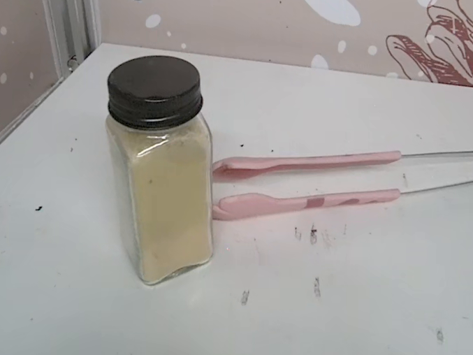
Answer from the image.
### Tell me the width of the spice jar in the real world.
4.5 centimeters or so.

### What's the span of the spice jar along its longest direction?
I'd put the spice jar at 10.8 centimeters.

